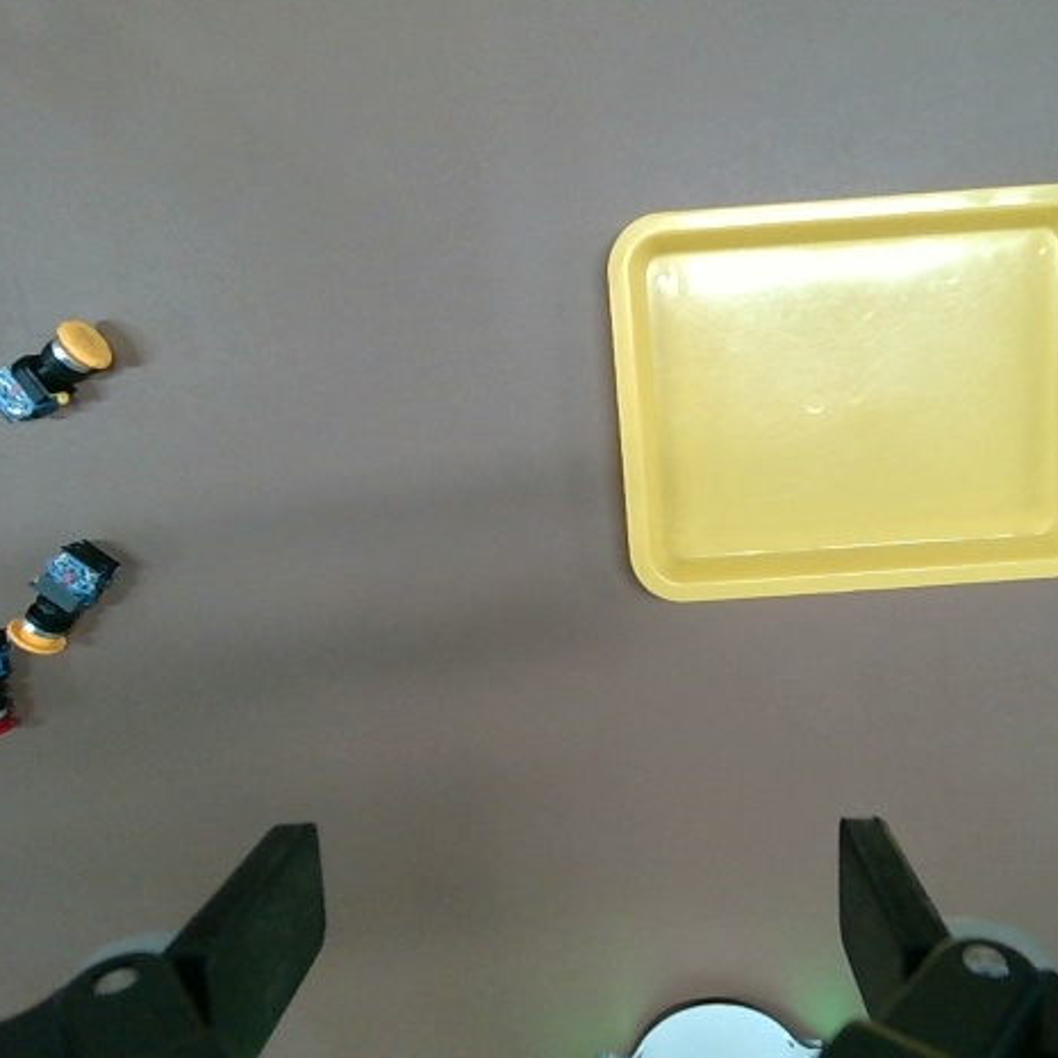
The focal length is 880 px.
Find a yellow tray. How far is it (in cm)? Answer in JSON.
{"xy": [863, 574], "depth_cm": 61.8}
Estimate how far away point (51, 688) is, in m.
0.673
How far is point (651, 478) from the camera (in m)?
0.622
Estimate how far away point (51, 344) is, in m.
0.590
